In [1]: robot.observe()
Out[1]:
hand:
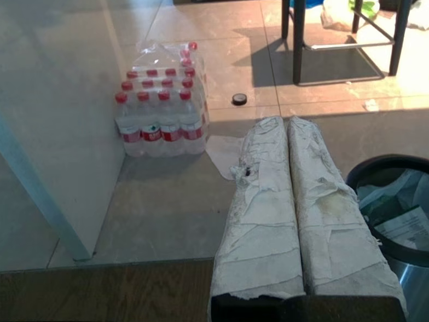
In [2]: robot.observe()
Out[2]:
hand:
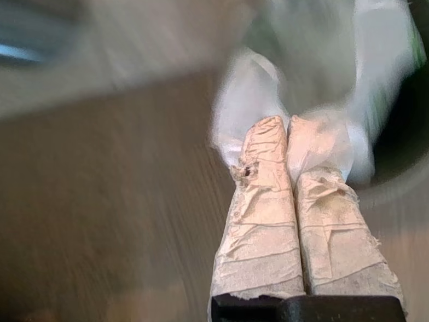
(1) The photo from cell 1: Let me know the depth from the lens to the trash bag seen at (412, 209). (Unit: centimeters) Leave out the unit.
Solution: 59.3
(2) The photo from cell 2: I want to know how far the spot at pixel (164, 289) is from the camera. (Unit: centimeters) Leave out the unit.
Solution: 69.1
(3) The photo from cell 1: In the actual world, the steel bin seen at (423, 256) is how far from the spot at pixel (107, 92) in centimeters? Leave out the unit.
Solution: 91.0
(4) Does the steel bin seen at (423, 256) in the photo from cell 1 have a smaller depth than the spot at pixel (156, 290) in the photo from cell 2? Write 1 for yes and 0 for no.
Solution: 1
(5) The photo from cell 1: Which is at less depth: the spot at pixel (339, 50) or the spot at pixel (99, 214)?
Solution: spot at pixel (99, 214)
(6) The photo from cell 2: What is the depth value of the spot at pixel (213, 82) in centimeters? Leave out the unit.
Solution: 60.8
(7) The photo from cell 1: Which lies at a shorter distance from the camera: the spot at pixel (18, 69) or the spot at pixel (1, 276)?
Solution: spot at pixel (18, 69)
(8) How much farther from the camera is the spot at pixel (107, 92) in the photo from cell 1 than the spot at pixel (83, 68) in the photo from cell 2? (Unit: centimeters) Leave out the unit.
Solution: 43.2
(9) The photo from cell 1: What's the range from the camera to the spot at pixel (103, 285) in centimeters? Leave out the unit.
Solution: 85.0
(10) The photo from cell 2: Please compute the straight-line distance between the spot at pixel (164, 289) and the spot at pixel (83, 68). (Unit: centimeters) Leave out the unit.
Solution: 42.7
